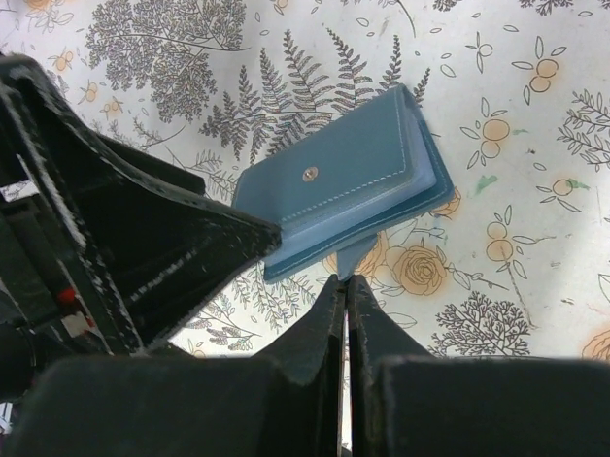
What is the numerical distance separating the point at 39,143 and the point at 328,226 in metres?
0.11

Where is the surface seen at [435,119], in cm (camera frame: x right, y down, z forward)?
(7.0, -5.8, 21.8)

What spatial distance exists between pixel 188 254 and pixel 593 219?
180mm

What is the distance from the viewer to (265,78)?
0.27 metres

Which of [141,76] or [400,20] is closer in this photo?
[400,20]

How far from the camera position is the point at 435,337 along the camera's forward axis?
217 millimetres

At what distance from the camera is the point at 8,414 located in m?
0.40

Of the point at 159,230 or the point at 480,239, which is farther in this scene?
the point at 480,239

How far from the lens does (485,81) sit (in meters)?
0.21

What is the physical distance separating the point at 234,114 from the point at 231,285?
0.371ft

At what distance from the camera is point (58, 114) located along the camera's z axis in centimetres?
12.4

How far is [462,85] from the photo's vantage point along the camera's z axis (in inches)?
8.32

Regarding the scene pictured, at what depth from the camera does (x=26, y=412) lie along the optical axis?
0.03m

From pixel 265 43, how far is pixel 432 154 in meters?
0.15

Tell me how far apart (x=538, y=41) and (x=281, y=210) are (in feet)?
0.49

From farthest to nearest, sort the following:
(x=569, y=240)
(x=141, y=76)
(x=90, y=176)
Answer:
(x=141, y=76), (x=569, y=240), (x=90, y=176)

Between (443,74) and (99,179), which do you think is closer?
(99,179)

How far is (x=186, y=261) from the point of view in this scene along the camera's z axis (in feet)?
0.55

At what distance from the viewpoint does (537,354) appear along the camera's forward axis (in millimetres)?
193

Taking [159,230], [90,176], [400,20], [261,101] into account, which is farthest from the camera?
[261,101]

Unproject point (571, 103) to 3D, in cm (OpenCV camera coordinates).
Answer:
(12.6, -6.0, 18.6)

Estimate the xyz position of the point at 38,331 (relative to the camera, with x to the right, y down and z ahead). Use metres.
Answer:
(-0.093, 0.036, 0.157)

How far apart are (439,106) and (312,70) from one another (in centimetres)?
8.2
